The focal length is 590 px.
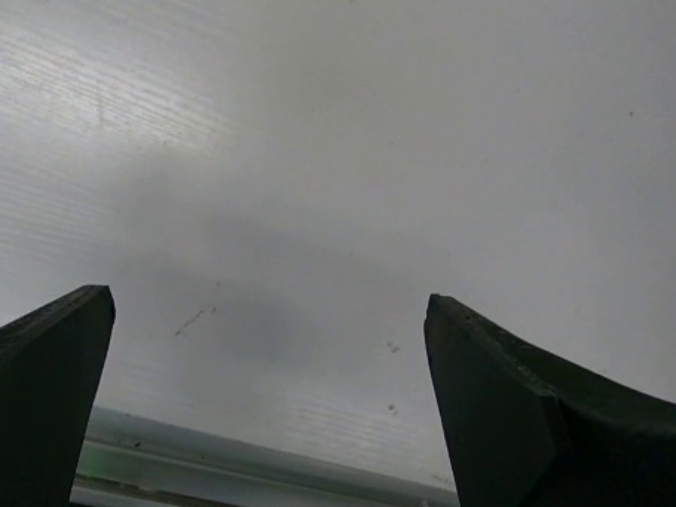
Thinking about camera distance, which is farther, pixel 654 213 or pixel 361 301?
pixel 654 213

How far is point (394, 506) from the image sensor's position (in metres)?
0.40

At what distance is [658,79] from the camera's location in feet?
1.32

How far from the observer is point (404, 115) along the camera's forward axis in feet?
1.16

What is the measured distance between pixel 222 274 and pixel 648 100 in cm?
30.5

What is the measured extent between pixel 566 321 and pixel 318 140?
0.21 metres

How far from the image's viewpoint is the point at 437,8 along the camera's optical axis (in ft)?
1.14

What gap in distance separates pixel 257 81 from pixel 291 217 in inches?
3.15

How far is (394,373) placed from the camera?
14.85 inches

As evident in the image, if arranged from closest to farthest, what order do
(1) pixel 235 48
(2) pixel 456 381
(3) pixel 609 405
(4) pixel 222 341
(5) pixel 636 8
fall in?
(3) pixel 609 405
(2) pixel 456 381
(1) pixel 235 48
(4) pixel 222 341
(5) pixel 636 8

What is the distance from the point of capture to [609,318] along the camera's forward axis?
0.42 m

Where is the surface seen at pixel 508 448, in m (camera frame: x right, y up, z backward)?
(0.027, -0.031, -0.095)

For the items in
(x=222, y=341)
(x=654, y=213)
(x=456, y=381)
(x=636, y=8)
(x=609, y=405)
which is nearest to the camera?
(x=609, y=405)

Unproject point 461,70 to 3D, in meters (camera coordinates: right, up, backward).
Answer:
(0.074, 0.111, -0.359)

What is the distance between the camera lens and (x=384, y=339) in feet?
1.22

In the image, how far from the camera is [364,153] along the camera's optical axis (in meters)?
0.35

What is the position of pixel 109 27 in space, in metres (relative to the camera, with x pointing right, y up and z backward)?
(-0.121, 0.119, -0.295)

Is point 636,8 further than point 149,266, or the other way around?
point 636,8

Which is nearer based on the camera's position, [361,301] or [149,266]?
[149,266]

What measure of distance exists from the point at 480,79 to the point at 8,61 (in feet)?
0.88

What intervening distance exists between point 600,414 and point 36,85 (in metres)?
0.30

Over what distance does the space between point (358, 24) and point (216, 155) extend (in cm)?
11.2

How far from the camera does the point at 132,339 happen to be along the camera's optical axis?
12.75 inches
